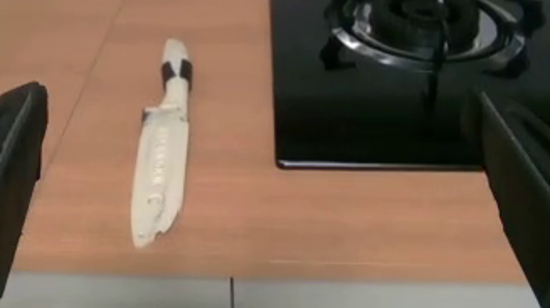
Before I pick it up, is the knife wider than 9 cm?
no
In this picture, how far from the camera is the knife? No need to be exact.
Measured from the camera, the knife is 44 cm away.
